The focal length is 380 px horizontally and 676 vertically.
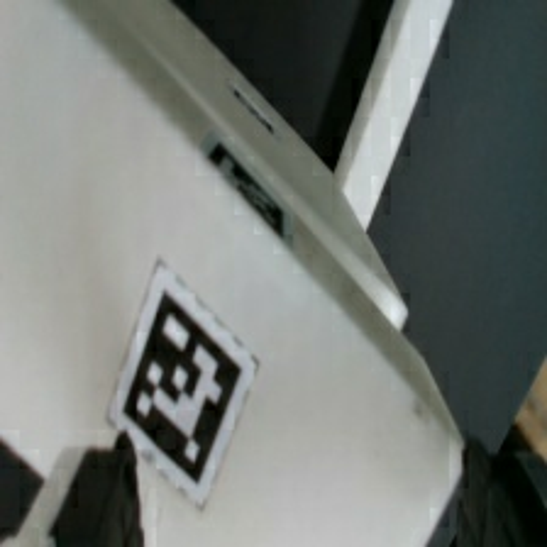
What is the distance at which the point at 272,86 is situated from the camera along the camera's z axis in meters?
0.24

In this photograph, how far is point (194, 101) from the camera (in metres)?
0.10

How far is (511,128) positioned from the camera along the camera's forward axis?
9.87 inches

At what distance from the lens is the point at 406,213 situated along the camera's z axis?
0.26m

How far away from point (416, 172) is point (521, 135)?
70 mm

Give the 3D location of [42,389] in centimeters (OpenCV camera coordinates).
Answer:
(-5.0, 1.4, 8.3)

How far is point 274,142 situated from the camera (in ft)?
0.48

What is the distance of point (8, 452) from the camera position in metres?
0.27

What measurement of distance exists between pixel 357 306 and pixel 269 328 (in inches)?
0.89

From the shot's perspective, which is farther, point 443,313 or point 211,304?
point 443,313

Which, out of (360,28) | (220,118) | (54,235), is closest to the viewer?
(54,235)

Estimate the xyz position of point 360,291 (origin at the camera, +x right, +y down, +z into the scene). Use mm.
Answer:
(22, 3, 105)

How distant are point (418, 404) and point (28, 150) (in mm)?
85

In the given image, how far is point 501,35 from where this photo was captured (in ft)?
0.78

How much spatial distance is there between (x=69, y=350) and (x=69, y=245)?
13 mm

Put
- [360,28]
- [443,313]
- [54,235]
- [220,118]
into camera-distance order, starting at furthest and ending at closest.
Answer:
[443,313]
[360,28]
[220,118]
[54,235]

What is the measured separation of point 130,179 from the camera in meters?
0.07

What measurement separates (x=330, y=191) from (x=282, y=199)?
6.4 centimetres

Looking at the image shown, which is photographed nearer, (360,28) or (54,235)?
(54,235)

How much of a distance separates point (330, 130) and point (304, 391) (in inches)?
6.97

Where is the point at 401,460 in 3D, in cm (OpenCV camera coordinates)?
(2.8, 2.4, 8.6)

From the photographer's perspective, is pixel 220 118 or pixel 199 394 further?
pixel 220 118

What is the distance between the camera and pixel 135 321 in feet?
0.26
